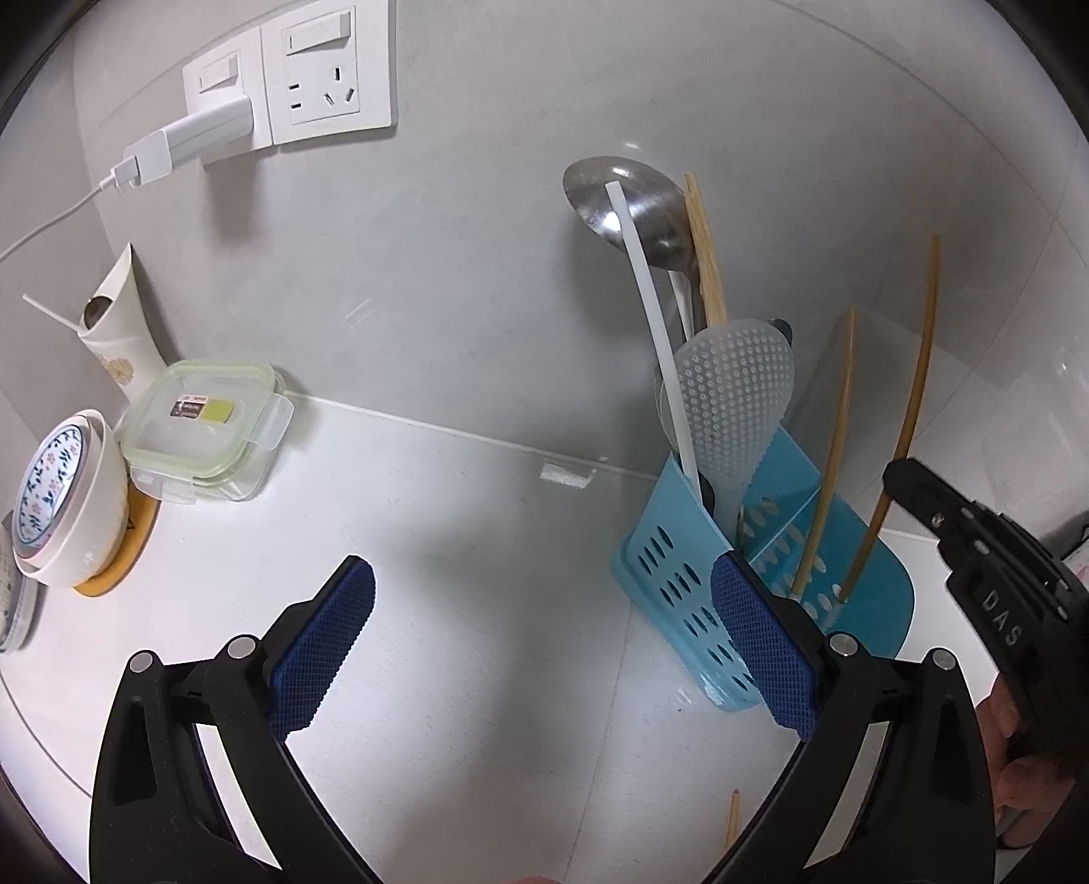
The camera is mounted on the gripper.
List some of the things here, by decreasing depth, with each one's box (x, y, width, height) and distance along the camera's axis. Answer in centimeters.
clear plastic food container: [119, 360, 174, 143], 26.0 cm
blue plastic utensil holder: [612, 428, 302, 282], 22.6 cm
translucent plastic slotted spoon: [675, 319, 120, 226], 15.7 cm
metal ladle: [563, 156, 143, 175], 13.1 cm

